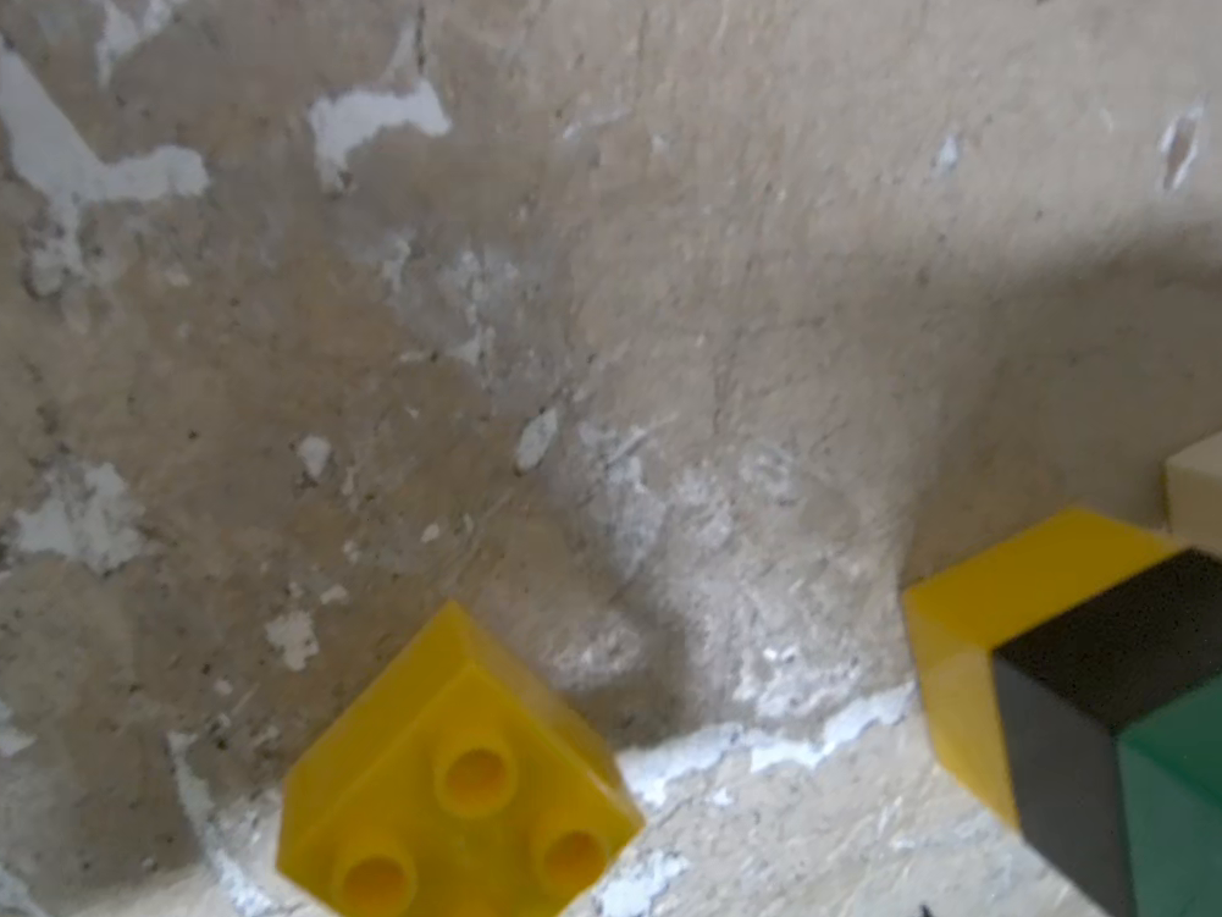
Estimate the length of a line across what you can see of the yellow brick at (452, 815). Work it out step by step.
Real size ≈ 3.5 cm
Edge pixels: (344, 713), (557, 913)
Apparent size = sqrt((557 - 344)^2 + (913 - 713)^2) = 292 px
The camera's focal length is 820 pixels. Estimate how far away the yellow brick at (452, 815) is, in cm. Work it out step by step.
Depth = focal length * real size / apparent size = 820 * 3.5 / 292 = 9.8 cm
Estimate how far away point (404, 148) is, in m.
0.094
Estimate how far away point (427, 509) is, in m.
0.105
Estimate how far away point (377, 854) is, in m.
0.091
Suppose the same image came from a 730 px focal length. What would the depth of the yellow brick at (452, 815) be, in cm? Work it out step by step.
Depth = focal length * real size / apparent size = 730 * 3.5 / 292 = 8.8 cm
